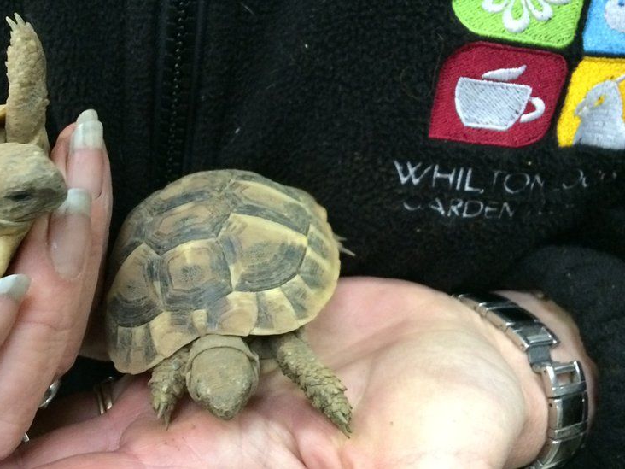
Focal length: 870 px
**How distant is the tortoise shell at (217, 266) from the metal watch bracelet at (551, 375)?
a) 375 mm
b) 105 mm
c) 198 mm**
b

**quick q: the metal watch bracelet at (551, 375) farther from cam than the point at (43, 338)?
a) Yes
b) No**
a

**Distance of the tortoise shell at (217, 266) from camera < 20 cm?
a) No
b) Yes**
a

